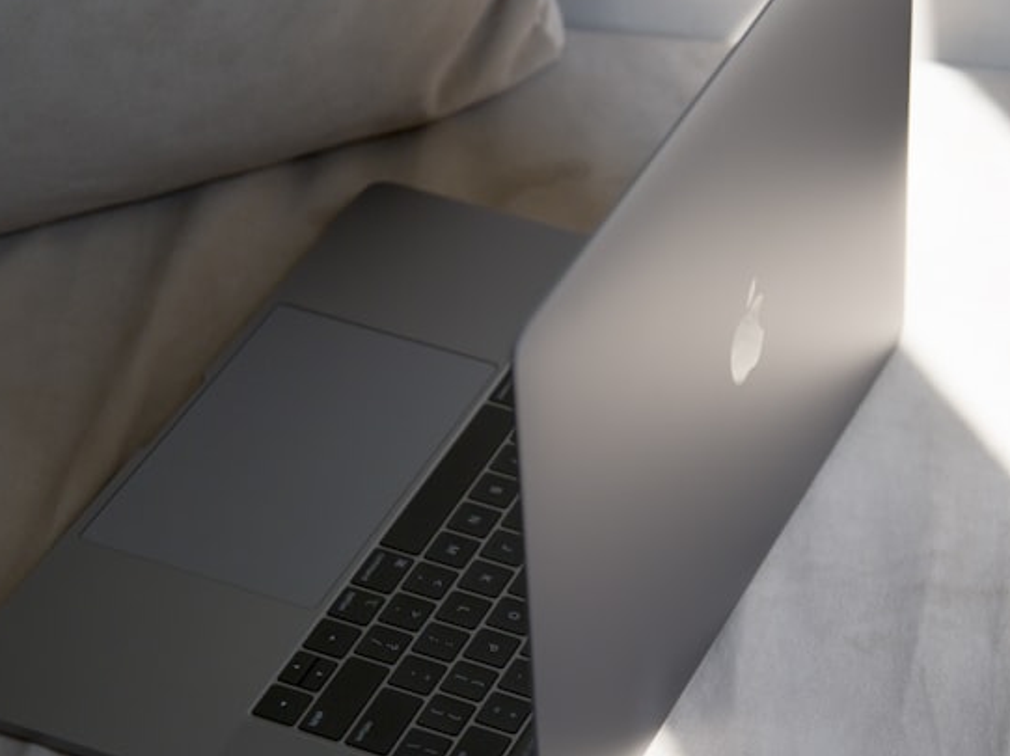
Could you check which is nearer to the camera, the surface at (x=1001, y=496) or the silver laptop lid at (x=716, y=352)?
the silver laptop lid at (x=716, y=352)
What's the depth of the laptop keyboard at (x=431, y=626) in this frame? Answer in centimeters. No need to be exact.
99 centimeters
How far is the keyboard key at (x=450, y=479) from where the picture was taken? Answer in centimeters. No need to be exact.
104 centimeters
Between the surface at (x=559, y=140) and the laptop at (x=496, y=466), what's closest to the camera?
the laptop at (x=496, y=466)
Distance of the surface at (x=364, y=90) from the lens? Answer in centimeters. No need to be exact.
118 centimeters
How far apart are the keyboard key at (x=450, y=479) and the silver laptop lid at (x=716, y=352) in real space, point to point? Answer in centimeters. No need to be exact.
17 centimeters
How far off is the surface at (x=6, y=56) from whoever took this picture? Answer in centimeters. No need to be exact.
108 centimeters
